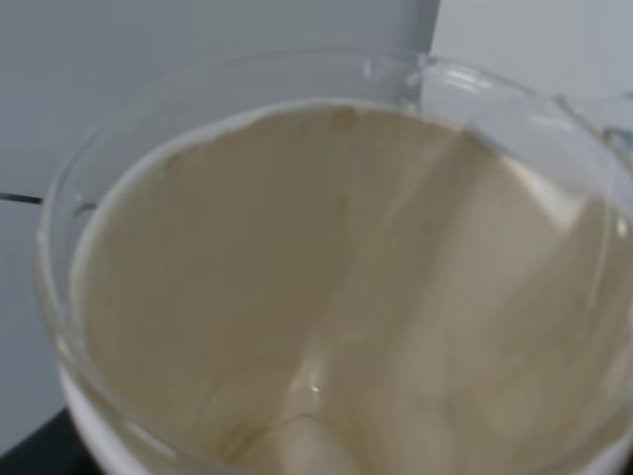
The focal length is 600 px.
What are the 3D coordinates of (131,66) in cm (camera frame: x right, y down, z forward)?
(-13.0, -11.8, 42.7)

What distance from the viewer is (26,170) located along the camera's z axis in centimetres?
41.9

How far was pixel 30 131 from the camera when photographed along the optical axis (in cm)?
41.7

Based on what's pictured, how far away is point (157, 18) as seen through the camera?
42.5cm

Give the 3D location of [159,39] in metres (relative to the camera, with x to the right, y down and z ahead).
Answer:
(-0.110, -0.138, 0.429)

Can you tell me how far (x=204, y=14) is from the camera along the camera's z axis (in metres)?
0.433

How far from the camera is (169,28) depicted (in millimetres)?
429

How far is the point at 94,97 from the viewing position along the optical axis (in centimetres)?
42.4

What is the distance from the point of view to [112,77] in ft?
1.394

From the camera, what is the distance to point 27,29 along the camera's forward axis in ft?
1.336

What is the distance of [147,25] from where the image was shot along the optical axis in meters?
0.424
